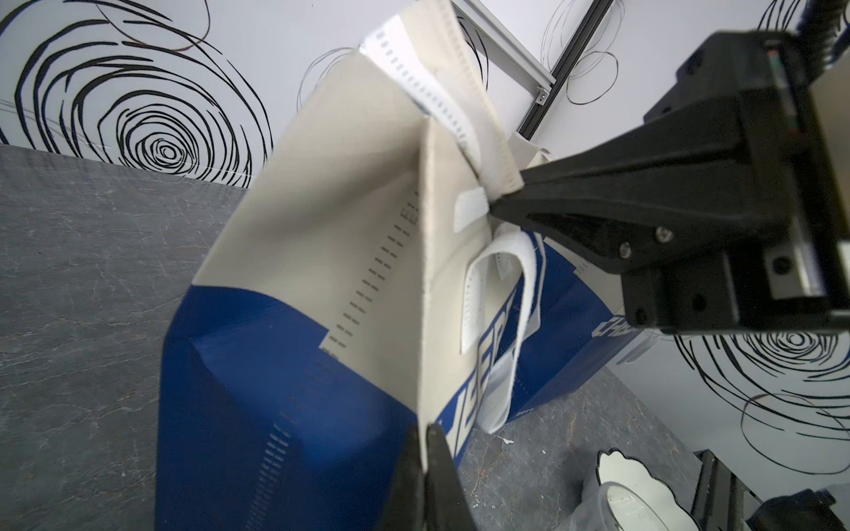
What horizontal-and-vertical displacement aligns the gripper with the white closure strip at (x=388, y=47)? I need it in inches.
Shift 0.4 inches to the left and 4.0 inches up.
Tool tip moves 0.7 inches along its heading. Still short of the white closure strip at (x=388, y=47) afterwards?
yes
